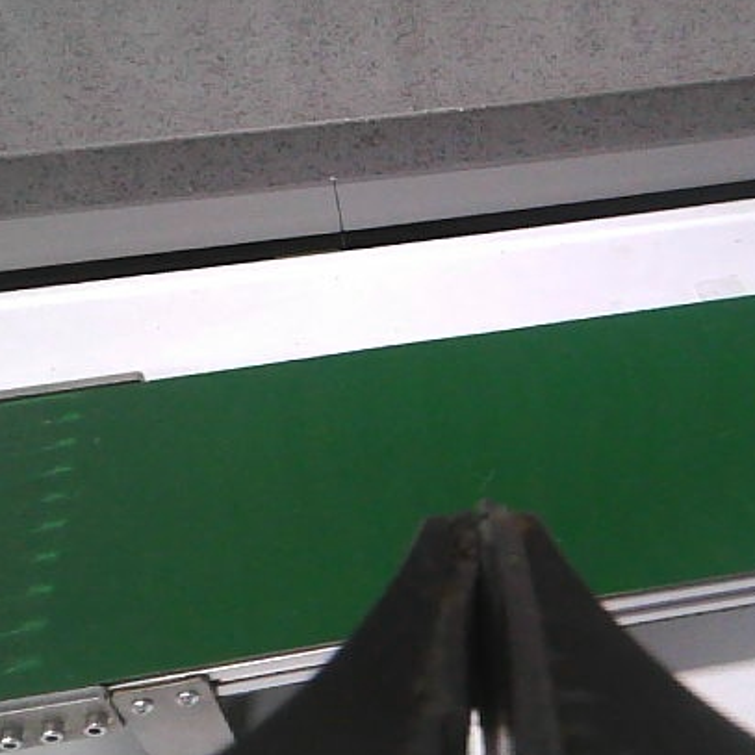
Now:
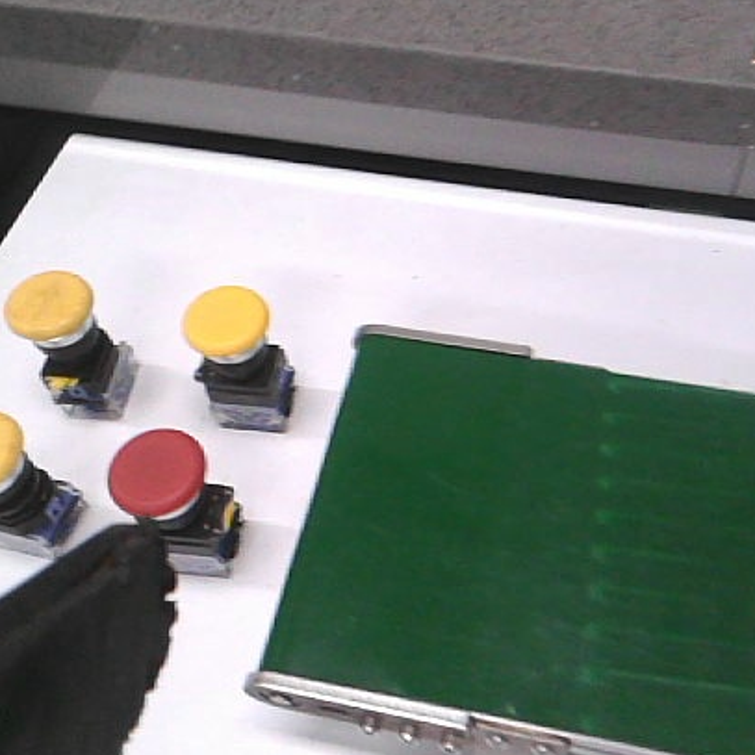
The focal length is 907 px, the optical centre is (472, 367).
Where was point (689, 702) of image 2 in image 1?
[318, 608]
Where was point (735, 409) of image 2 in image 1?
[335, 369]
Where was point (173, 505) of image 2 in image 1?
out of view
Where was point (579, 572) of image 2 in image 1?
[206, 537]
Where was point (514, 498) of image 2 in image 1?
[138, 495]
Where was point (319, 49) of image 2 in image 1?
out of view
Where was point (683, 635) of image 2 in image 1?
[308, 557]
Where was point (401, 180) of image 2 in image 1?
[32, 289]
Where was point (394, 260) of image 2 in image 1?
[31, 357]
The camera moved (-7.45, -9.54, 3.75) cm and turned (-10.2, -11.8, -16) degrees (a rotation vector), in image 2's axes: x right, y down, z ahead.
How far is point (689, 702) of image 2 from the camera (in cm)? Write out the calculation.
Match in image 1: (318, 608)
Lens distortion: small
Corrected for the turn = (318, 608) rotated by (10.2, 11.8, 16) degrees = (470, 416)
Parallax in y = 416 − 702 = -286 px
Pixels from centre = 416 − 367 = 49 px
Depth = (focal length × move down − pixels from centre × move ahead) ÷ parallax = (907 × (-9.54) − 49 × 3.75) ÷ (-286) = (-8652.78 − 183.75) ÷ (-286) = -8836.53 ÷ (-286) = 30.9 cm
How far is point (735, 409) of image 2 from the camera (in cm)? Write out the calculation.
Match in image 1: (335, 369)
Lens distortion: small
Corrected for the turn = (335, 369) rotated by (10.2, 11.8, 16) degrees = (548, 196)
Parallax in y = 196 − 409 = -213 px
Pixels from centre = 196 − 367 = -171 px
Depth = (focal length × move down − pixels from centre × move ahead) ÷ parallax = (907 × (-9.54) − (-171) × 3.75) ÷ (-213) = (-8652.78 − (-641.25)) ÷ (-213) = -8011.53 ÷ (-213) = 37.6 cm
